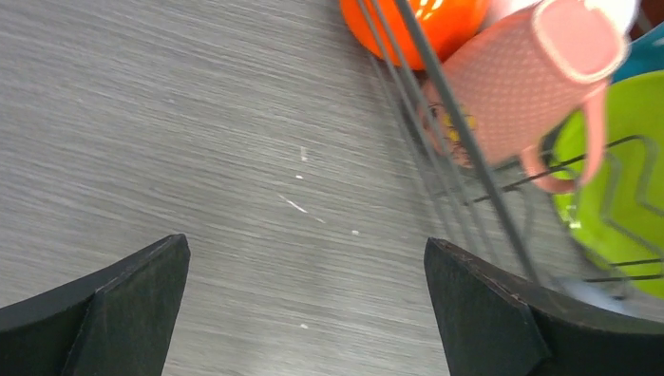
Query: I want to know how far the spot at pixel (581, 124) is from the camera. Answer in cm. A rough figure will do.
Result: 30
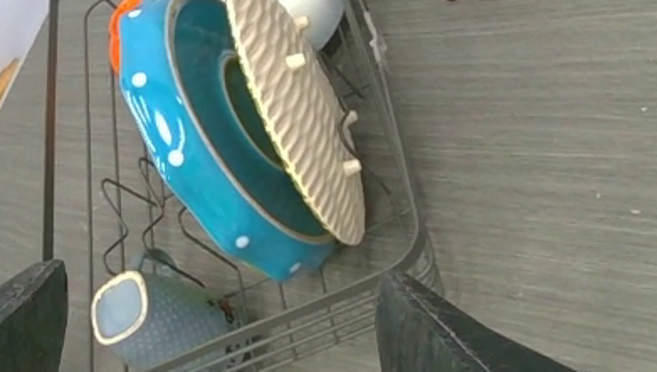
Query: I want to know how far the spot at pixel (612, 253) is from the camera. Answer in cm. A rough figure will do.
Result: 42
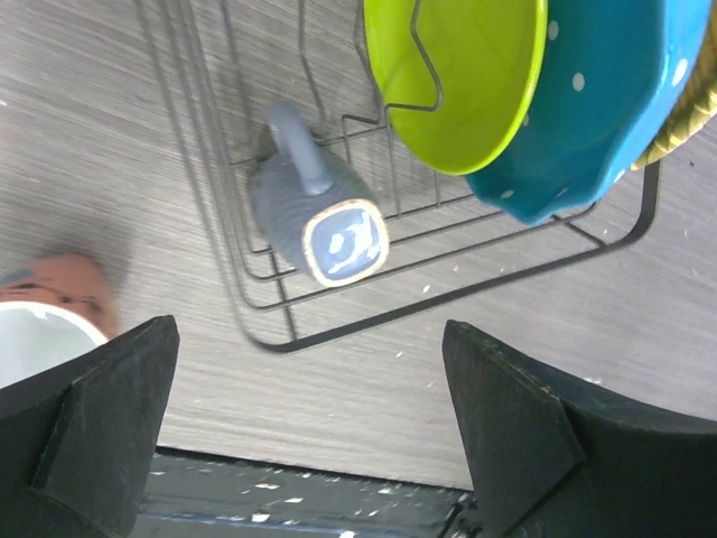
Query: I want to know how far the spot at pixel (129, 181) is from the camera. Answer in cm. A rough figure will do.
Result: 29
